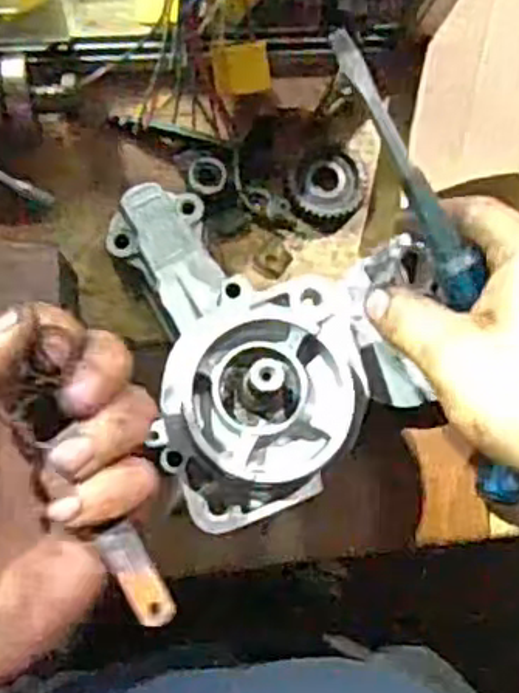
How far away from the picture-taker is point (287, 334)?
409 millimetres

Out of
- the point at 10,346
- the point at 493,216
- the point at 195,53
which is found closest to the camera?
the point at 10,346

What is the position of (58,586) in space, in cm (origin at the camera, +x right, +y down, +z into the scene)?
(-6.9, 8.3, 31.1)

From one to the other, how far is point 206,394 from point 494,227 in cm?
14.3

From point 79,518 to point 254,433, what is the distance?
109 millimetres

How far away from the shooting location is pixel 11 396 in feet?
1.073

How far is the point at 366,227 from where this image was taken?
1.661 ft

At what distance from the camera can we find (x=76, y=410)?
31.5cm

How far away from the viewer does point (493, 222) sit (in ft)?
1.196

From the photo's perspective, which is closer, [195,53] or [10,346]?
[10,346]

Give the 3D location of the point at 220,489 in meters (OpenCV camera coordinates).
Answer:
(-0.018, 0.065, 0.411)

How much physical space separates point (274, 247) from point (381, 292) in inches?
4.76

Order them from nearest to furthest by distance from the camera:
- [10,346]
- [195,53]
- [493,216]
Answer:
1. [10,346]
2. [493,216]
3. [195,53]

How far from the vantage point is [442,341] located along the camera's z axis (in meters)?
0.351

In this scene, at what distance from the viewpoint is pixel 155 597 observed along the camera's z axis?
0.324 meters

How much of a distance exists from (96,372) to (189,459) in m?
0.106

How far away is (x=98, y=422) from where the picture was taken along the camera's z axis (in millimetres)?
320

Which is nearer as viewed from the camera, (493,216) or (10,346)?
(10,346)

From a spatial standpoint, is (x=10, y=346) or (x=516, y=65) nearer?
(x=10, y=346)

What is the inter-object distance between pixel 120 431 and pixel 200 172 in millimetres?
203

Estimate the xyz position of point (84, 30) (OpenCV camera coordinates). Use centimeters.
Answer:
(-9.6, -17.3, 51.3)

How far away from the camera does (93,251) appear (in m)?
0.493

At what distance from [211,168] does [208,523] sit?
19.4 cm
